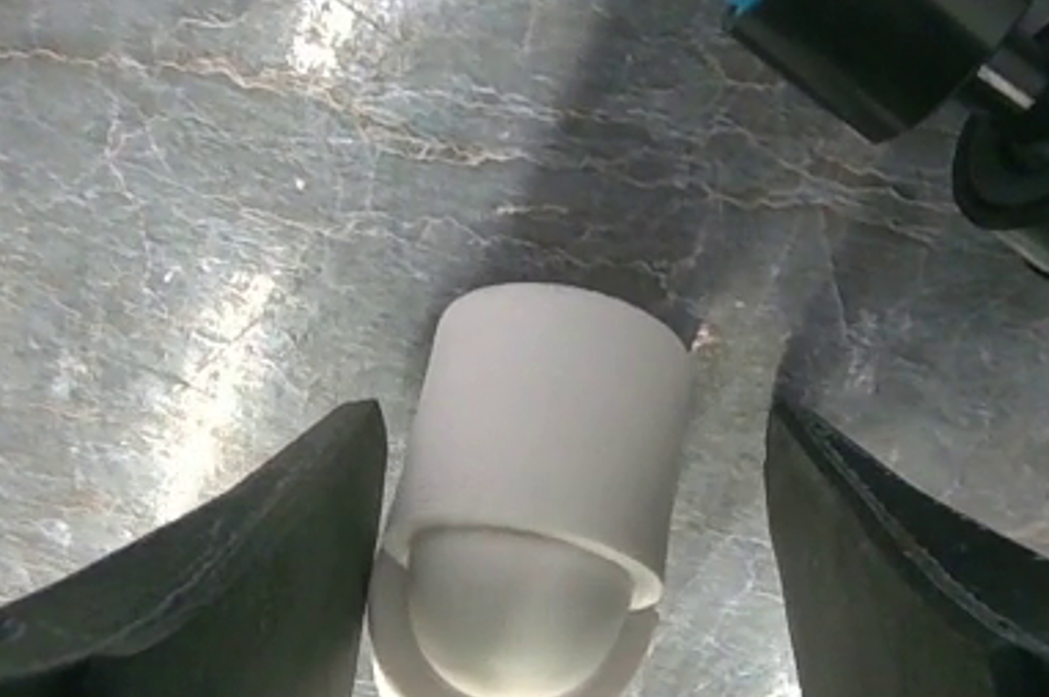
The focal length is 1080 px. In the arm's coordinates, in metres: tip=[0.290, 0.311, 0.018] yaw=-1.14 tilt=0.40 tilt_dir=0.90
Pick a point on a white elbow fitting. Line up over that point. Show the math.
White elbow fitting: pixel (523, 547)
Going straight down, the gripper lands at: (574, 426)
Gap right in the image ≈ -0.001 m
Gap up in the image ≈ 0.004 m
Image right, in the arm's axes = (cos(yaw), sin(yaw)) = (cos(-1.14), sin(-1.14)) = (0.418, -0.909)
Image up, in the arm's axes = (-sin(yaw), cos(yaw)) = (0.909, 0.418)
Move = gap right · image right + gap up · image up = -0.001 · (0.418, -0.909) + 0.004 · (0.909, 0.418) = (0.003, 0.003) m
Target = tip + move = (0.290, 0.311) + (0.003, 0.003) = (0.293, 0.314) m
Distance to move = √(0.003² + 0.003²) = 0.004 m
Lined up to begin with (within 0.02 m)? 0.004 < 0.02, so yes
